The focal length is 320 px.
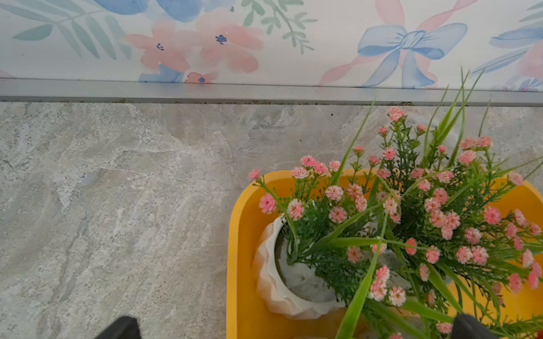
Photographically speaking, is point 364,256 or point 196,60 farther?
point 196,60

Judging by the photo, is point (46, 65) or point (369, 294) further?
point (46, 65)

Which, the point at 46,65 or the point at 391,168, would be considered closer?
the point at 391,168

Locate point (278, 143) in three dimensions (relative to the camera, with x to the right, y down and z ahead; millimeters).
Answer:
(9, -30, 387)

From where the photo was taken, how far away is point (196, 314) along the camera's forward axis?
31.2cm

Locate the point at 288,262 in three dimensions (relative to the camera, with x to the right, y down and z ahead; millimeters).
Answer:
(15, 69, 265)

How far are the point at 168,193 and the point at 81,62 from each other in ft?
0.561

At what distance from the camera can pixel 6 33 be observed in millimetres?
328

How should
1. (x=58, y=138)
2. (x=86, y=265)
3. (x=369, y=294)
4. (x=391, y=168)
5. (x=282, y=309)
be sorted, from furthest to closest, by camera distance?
(x=58, y=138) > (x=86, y=265) > (x=282, y=309) > (x=391, y=168) > (x=369, y=294)

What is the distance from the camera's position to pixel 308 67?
0.414 metres

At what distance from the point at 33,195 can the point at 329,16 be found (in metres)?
0.339

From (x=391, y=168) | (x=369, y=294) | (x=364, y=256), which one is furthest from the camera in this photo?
(x=391, y=168)

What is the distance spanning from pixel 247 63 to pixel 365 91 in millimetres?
174

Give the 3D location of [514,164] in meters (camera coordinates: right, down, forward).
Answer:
(0.350, -0.007, 0.439)

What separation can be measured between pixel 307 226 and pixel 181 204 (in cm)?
17.1

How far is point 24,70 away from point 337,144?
0.361 meters

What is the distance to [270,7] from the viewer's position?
0.329 meters

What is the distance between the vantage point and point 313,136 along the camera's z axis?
0.398 metres

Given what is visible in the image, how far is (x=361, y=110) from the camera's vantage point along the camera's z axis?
0.428 meters

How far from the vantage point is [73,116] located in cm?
35.9

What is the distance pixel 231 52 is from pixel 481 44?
33.6 centimetres

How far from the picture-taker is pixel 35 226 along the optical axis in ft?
1.039

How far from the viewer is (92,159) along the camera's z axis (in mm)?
346
